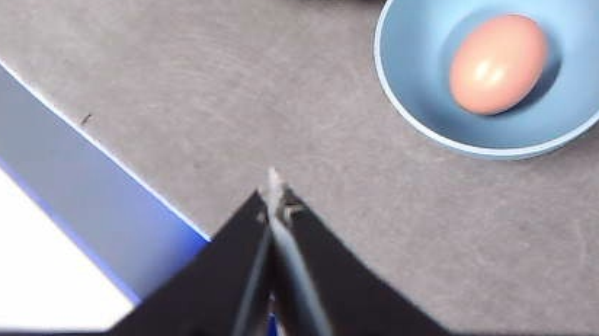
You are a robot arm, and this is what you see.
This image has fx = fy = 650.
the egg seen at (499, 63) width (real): 2 in.
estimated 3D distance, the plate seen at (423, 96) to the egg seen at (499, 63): 2 in.
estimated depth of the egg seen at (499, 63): 13 in.
